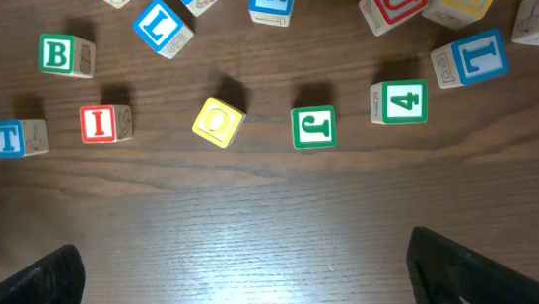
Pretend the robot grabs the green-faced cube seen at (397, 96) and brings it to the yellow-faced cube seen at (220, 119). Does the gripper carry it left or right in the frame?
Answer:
left
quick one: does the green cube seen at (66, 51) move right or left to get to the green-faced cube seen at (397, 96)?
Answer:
right
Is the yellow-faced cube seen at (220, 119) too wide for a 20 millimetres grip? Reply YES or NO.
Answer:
YES
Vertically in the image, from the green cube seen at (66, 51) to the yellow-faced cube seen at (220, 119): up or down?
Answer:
down
